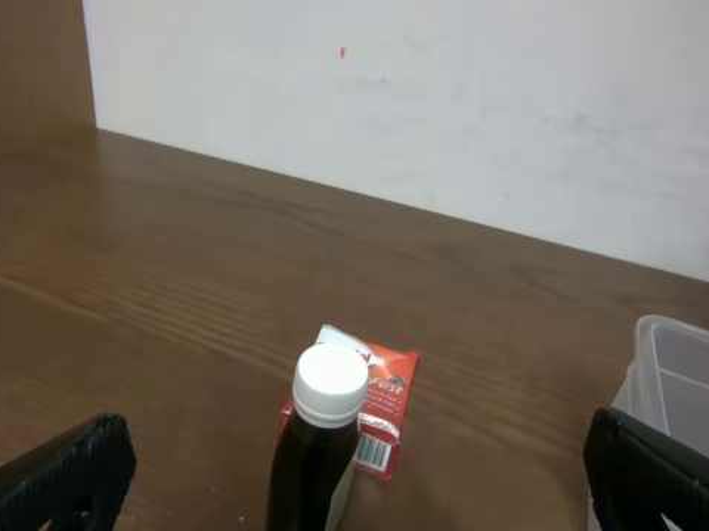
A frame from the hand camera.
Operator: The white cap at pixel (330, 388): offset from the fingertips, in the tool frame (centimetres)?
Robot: Left: 0.7 cm; down: 5.1 cm; forward: 7.5 cm.
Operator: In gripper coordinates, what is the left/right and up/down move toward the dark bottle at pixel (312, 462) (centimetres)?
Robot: Left: 1.4 cm; down: 8.6 cm.
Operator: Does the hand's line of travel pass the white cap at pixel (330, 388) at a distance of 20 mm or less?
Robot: No.
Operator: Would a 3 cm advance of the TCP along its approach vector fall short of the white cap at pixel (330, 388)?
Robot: Yes.
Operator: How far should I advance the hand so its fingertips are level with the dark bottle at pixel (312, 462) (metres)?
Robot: 0.070 m.
